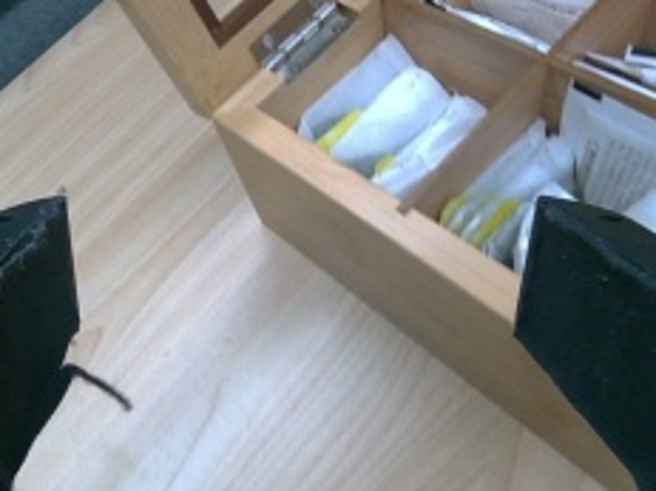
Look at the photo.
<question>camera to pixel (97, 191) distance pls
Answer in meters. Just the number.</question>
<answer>0.31</answer>
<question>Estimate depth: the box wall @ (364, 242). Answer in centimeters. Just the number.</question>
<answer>20</answer>
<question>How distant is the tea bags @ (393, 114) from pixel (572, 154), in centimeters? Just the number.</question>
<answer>6</answer>
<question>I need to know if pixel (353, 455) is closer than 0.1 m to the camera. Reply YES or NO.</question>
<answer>NO</answer>
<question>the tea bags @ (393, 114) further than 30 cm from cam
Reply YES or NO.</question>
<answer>NO</answer>
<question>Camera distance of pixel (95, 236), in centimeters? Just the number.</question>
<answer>29</answer>
